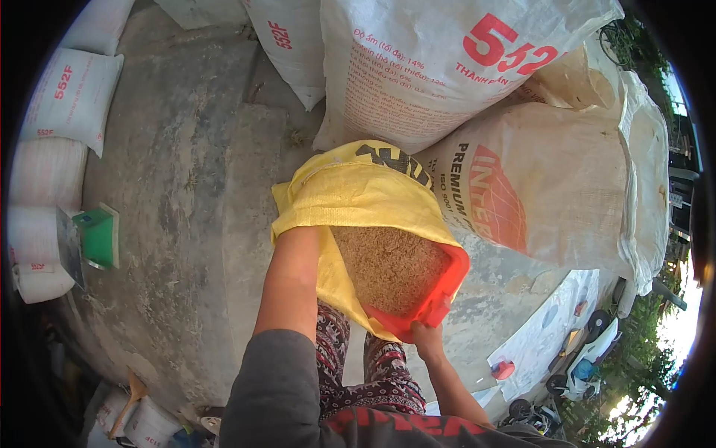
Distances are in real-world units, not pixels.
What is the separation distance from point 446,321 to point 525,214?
1161 mm

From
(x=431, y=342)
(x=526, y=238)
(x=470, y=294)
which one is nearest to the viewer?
(x=526, y=238)

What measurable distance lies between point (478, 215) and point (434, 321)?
0.264 m

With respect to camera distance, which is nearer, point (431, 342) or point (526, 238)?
point (526, 238)

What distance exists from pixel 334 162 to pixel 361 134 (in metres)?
0.168

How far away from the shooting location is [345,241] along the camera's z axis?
522 millimetres

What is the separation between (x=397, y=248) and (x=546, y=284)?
6.344 feet

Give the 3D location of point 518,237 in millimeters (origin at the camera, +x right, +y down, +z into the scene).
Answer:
(293, 16, 347)

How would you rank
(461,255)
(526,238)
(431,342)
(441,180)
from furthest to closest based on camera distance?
(441,180)
(461,255)
(431,342)
(526,238)

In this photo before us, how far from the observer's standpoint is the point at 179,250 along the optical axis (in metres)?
0.813

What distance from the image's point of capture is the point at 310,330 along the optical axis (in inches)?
8.85

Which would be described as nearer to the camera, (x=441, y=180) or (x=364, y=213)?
(x=364, y=213)

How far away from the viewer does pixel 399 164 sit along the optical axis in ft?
1.615

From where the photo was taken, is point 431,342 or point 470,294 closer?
point 431,342

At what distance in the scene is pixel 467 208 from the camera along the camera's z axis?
0.491 metres

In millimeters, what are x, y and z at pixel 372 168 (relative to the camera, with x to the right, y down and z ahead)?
(24, -117, 428)

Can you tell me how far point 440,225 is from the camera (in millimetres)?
432

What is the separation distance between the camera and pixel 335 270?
406 mm

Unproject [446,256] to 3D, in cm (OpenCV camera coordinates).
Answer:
(20.5, 6.4, 50.9)

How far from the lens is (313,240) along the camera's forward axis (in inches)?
12.84

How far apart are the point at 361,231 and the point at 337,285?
0.544ft

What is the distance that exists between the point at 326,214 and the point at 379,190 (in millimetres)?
116

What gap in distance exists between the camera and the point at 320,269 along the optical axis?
403 mm
